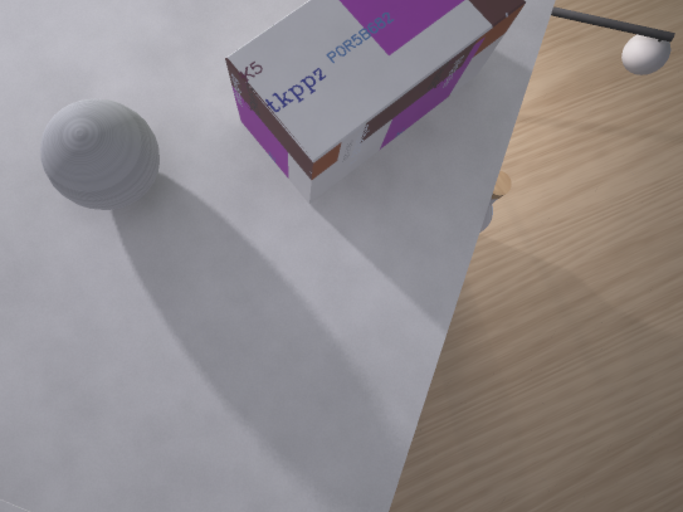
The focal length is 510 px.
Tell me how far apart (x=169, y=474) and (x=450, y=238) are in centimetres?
18.0

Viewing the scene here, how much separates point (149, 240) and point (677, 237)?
96.8 cm

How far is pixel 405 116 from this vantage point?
24.7cm

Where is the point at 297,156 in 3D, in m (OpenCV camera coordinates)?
(-0.019, -0.043, 0.216)

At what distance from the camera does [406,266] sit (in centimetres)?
26.2

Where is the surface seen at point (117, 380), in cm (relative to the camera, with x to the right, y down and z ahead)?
(-10.8, 6.0, 24.1)

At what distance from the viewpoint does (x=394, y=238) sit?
0.264 metres

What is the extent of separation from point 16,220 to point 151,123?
3.29 inches

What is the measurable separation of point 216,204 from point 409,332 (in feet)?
0.388

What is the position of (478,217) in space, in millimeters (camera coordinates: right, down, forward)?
(72, -21, 270)

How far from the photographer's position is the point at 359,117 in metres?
0.207

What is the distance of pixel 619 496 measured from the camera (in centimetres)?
84.1

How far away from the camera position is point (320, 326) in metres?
0.253

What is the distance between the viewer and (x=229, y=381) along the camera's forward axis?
0.804ft

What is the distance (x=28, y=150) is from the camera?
0.837ft

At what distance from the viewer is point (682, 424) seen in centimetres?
87.0
